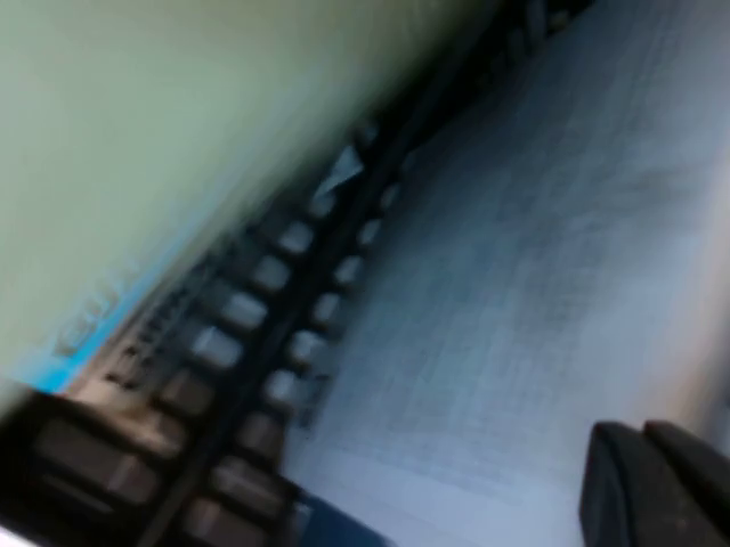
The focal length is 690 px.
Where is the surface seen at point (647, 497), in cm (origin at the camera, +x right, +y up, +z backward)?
(3.6, -2.7, -8.9)

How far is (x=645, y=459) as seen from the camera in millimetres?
99

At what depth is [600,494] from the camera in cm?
10.9

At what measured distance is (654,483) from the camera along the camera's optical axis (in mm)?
92

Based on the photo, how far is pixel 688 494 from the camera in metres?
0.090

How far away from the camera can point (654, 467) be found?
0.317 ft

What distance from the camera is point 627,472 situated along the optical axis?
9.6cm

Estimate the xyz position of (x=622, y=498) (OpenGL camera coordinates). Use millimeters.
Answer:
(35, -28, -94)

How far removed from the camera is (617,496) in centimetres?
9.7

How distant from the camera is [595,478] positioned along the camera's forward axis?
0.112 metres

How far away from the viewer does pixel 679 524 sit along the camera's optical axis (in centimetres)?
8.3
